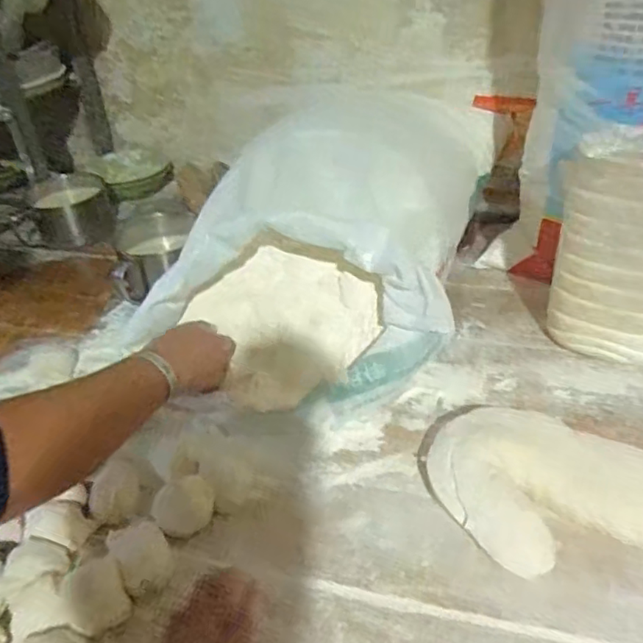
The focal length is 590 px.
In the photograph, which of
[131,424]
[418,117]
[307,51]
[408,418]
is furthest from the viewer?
[307,51]

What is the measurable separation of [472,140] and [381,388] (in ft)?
1.826

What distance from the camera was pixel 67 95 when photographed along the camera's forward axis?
46.33 inches

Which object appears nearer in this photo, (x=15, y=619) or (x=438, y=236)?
(x=15, y=619)

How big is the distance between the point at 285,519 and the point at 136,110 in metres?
1.008

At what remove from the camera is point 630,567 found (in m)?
0.487

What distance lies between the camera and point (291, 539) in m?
0.543

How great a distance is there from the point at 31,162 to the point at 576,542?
103.8cm

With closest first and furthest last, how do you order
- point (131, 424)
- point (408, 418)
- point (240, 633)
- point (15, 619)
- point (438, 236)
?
point (240, 633)
point (15, 619)
point (131, 424)
point (408, 418)
point (438, 236)

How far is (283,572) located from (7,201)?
3.850 ft

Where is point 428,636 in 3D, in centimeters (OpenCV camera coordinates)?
(8.4, 24.9, 46.5)

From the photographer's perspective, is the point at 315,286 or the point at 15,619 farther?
the point at 315,286

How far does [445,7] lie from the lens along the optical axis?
97.5cm

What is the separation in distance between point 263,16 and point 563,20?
541mm

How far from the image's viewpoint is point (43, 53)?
1094 millimetres

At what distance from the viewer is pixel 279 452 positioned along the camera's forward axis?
2.007ft

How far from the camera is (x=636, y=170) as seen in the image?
56.9 cm

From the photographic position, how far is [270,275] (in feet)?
2.457

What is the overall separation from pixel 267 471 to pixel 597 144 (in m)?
0.516

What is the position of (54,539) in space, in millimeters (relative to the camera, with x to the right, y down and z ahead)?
(-242, 197, 533)

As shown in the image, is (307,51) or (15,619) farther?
(307,51)

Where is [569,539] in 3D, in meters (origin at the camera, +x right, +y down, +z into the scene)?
(0.213, 0.187, 0.507)

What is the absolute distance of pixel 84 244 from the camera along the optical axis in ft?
3.481
